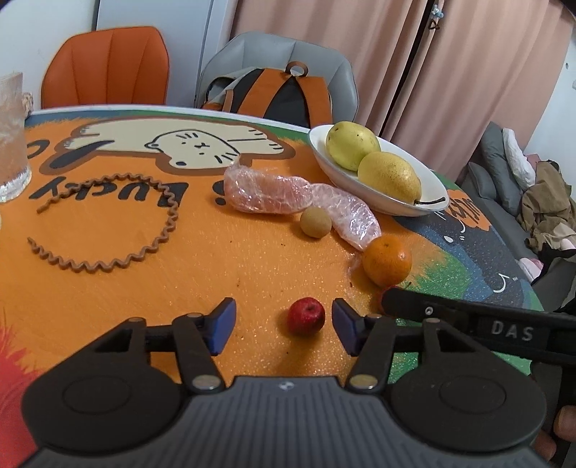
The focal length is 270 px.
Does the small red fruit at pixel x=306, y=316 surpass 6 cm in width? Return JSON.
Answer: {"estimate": false}
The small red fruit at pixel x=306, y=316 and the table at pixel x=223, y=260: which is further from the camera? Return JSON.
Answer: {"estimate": "table"}
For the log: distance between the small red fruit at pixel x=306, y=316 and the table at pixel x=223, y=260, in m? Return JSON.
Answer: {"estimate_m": 0.077}
